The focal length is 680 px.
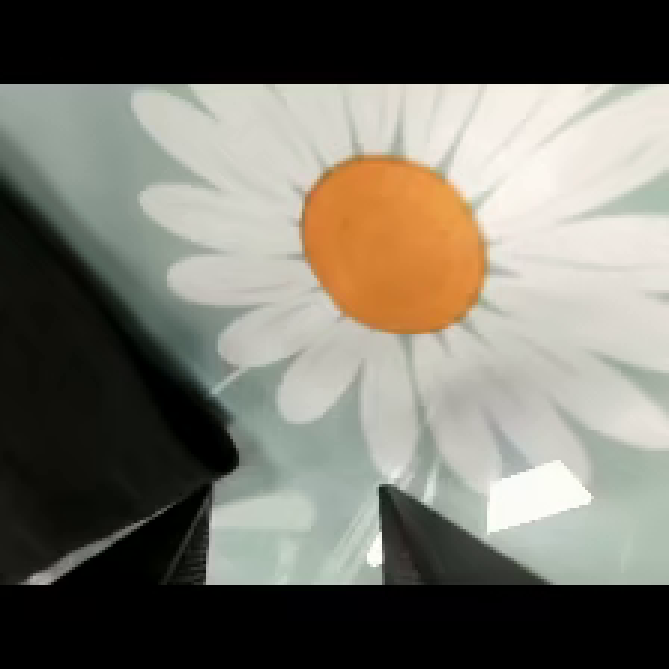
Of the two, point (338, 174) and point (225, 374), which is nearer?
point (338, 174)

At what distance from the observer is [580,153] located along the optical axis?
116mm

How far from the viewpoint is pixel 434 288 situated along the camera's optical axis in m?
0.143

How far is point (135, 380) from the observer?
21.0 cm

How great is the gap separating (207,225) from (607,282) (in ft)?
0.284

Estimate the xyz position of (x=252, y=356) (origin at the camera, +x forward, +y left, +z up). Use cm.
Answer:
(18.2, 1.0, 0.4)

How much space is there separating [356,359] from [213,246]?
1.73 inches

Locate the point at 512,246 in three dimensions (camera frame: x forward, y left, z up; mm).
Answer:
(131, -42, 24)

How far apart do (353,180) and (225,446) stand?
0.105 m

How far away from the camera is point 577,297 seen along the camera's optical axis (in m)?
0.132

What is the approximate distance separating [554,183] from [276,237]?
5.9 centimetres

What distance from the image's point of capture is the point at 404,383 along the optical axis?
16.5cm

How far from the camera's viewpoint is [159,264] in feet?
0.575

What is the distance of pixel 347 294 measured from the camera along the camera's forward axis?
0.506 ft

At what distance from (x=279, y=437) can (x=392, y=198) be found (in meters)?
0.088

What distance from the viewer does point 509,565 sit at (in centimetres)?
13.7

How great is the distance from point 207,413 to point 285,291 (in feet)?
0.204

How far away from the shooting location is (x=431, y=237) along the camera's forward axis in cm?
13.6

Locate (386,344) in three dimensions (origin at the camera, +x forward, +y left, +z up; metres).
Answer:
(0.160, -0.022, 0.006)

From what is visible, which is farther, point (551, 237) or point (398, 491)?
point (398, 491)
